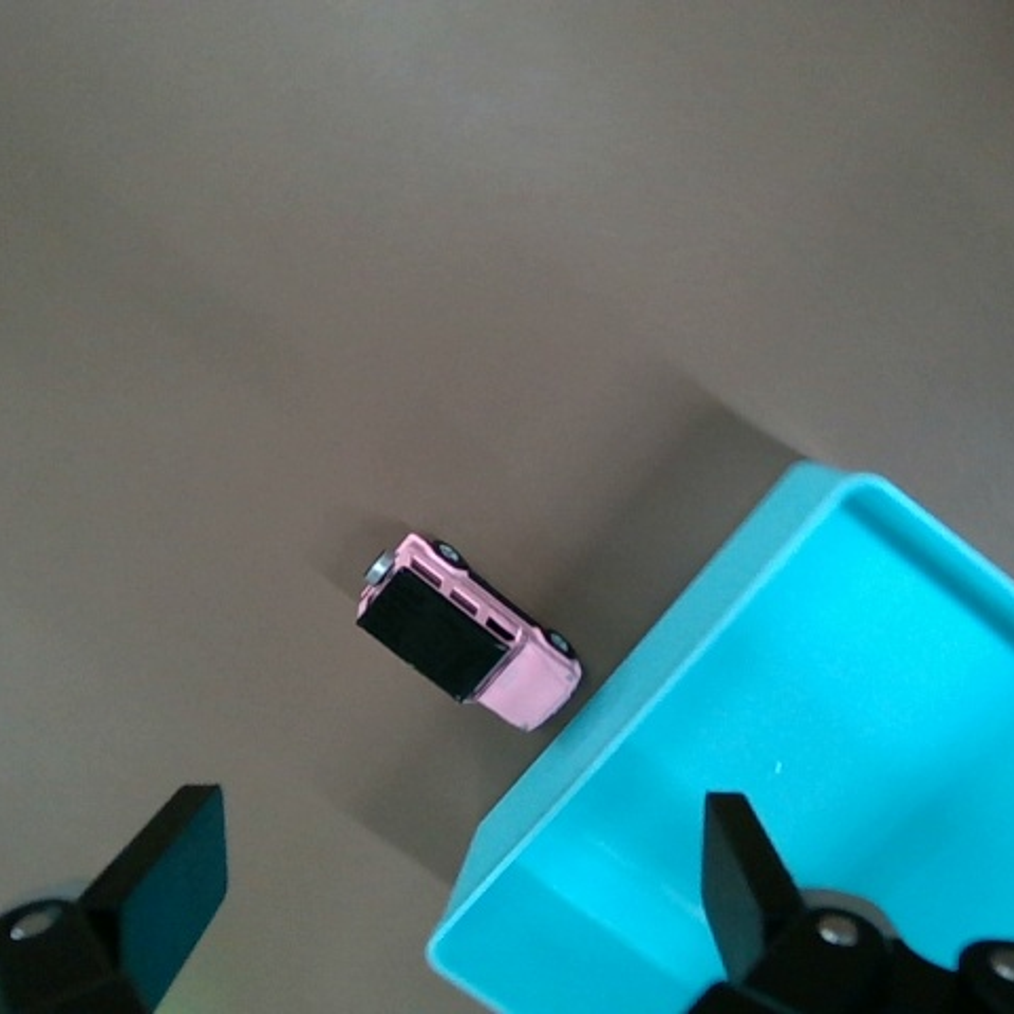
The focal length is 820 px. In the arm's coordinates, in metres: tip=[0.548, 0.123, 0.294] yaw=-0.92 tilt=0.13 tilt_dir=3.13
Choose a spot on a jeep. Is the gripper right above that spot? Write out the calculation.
Jeep: pixel (465, 632)
Spot straight below the gripper: (541, 503)
Gap right in the picture: about -0.038 m
Gap up in the picture: about -0.059 m
Picture right, in the arm's axes = (cos(yaw), sin(yaw)) = (cos(-0.92), sin(-0.92)) = (0.606, -0.796)
Picture up, in the arm's axes = (-sin(yaw), cos(yaw)) = (0.796, 0.606)
Move = gap right * picture right + gap up * picture up = -0.038 * (0.606, -0.796) + (-0.059) * (0.796, 0.606) = (-0.070, -0.006) m
Target = tip + move = (0.548, 0.123) + (-0.070, -0.006) = (0.478, 0.117) m
Distance to move = sqrt((-0.070)^2 + (-0.006)^2) = 0.070 m
Lined up (within 0.02 m)? 0.070 >= 0.02, so no
